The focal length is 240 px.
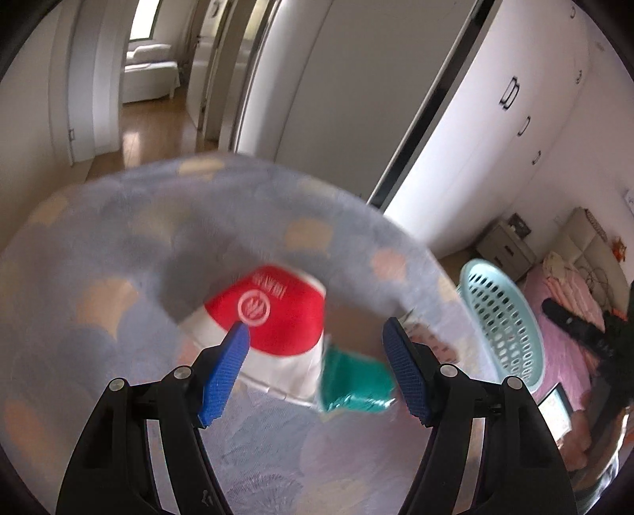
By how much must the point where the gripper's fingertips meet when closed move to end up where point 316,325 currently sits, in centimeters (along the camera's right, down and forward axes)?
(-0.1, 0.4, 1.5)

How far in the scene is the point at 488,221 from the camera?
5.314ft

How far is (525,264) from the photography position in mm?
1454

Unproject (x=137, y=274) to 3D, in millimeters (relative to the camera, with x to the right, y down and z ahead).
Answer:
(-137, 9, 149)

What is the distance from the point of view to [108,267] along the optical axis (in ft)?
0.458

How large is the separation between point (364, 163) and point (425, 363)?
61.7 centimetres

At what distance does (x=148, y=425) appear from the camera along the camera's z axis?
0.094 m

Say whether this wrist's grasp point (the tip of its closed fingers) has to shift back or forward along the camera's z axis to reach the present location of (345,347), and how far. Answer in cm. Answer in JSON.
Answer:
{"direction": "forward", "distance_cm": 4.8}

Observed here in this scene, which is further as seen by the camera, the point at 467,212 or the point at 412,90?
the point at 467,212

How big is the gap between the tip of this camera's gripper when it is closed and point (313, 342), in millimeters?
18

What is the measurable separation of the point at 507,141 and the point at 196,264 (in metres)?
1.166

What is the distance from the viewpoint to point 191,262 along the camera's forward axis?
0.175 metres

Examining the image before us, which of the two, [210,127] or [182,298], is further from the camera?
[210,127]

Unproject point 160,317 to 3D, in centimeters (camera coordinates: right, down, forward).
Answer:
(-10.8, 3.8, 14.0)

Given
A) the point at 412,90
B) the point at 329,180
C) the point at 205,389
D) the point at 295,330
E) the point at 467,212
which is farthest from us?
the point at 467,212

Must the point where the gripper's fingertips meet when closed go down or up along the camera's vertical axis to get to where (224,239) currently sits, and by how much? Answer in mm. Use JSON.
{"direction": "up", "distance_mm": 54}

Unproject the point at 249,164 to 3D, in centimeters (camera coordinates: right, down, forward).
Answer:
(-8.2, -11.8, 27.2)

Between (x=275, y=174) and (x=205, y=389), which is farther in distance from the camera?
(x=275, y=174)

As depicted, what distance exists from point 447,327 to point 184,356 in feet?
0.811

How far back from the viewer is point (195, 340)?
0.139 m

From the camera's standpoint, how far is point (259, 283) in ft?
0.475

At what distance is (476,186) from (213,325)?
116.0 cm

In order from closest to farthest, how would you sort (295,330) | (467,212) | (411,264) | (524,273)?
(295,330) < (411,264) < (467,212) < (524,273)

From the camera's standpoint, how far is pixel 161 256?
16.6 cm

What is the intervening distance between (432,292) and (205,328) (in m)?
0.232

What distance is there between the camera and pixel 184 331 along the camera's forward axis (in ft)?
0.465

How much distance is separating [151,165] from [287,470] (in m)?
0.312
